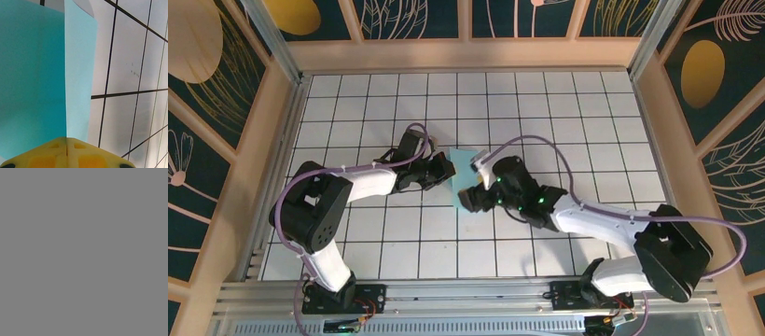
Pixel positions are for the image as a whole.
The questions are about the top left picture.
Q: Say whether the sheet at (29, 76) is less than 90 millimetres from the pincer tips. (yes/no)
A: yes
